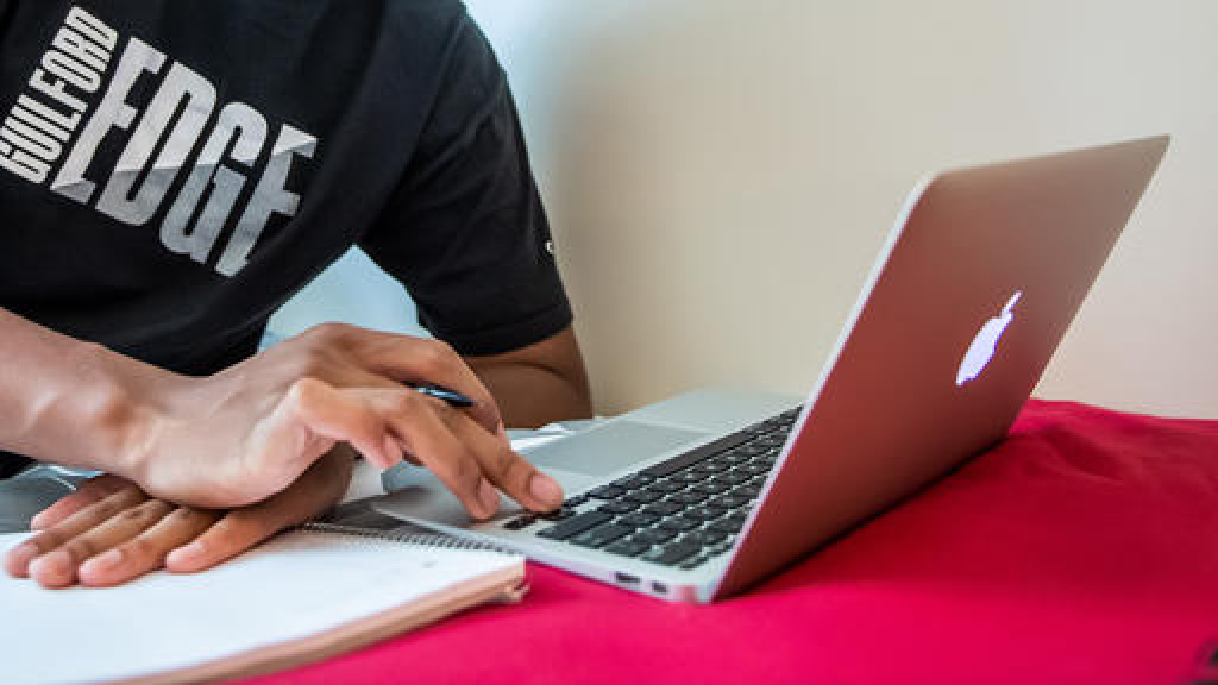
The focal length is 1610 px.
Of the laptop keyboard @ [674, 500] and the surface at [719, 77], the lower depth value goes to the laptop keyboard @ [674, 500].
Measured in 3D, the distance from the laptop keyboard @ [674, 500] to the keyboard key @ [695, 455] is 0.103 metres.
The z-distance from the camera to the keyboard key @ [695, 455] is 0.891 metres.
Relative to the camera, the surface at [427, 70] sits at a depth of 1.208 metres.
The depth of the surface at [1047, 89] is 1.080 metres.
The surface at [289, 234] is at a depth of 1.170 metres.
